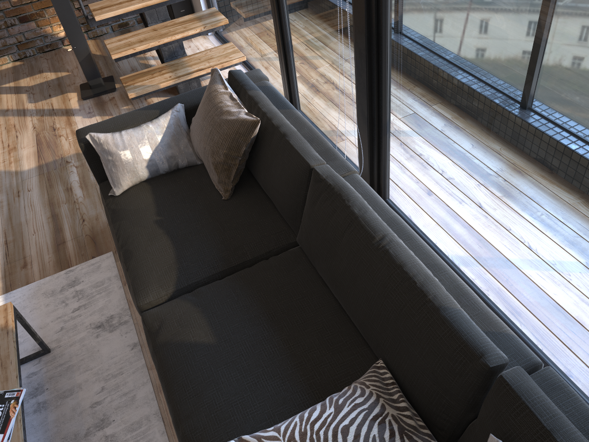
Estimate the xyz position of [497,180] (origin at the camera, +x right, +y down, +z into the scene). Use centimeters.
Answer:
(70, -17, 177)

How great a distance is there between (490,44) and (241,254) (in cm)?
117

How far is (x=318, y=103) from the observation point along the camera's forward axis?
3.00m

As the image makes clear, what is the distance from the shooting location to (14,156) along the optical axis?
3471mm

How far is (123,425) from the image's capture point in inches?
77.7

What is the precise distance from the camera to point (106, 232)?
2.80 meters

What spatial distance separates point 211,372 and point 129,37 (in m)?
2.96

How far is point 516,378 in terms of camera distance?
3.91 feet

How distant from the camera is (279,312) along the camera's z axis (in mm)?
1810

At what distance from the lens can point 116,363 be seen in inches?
85.8

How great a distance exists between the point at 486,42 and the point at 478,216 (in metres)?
0.67

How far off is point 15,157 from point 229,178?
2.00 m

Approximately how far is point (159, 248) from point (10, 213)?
145 cm

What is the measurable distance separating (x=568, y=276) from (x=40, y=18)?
467cm

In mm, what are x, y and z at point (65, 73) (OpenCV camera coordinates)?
(-1930, -1312, 4306)

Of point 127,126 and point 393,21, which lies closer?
point 393,21

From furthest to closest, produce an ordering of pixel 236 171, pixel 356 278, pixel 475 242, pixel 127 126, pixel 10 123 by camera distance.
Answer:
pixel 10 123, pixel 127 126, pixel 236 171, pixel 475 242, pixel 356 278

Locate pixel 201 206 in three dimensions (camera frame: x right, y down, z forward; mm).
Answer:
(-417, -98, 2274)

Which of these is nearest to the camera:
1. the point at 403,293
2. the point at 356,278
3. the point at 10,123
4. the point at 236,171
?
the point at 403,293

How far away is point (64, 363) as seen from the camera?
221 cm

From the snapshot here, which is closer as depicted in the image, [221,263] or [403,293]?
[403,293]

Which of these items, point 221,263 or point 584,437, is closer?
point 584,437

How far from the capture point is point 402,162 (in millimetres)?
2339
